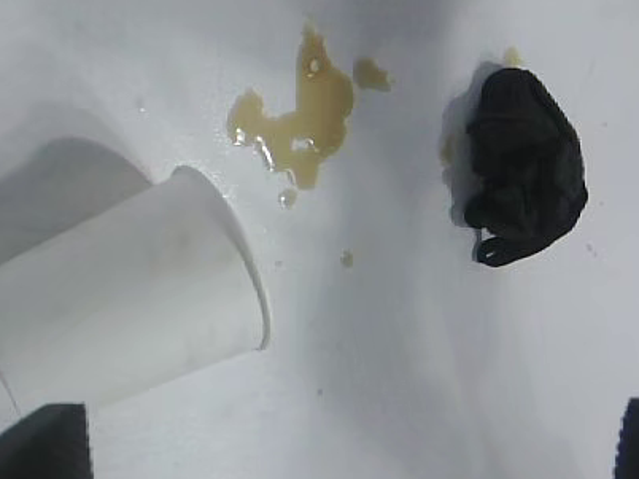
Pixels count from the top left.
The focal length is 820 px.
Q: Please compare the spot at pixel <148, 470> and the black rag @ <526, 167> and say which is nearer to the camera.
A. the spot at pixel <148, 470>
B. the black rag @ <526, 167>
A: A
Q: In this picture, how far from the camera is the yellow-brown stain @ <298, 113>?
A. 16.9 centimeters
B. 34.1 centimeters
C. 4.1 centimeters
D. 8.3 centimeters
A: B
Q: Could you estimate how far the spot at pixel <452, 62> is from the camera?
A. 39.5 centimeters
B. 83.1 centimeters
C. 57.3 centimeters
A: A
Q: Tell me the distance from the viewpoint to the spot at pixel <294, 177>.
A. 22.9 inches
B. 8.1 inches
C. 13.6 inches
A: C
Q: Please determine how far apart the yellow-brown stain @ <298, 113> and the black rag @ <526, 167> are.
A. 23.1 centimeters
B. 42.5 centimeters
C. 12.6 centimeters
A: C
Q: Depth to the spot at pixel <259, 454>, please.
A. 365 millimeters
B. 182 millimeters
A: A
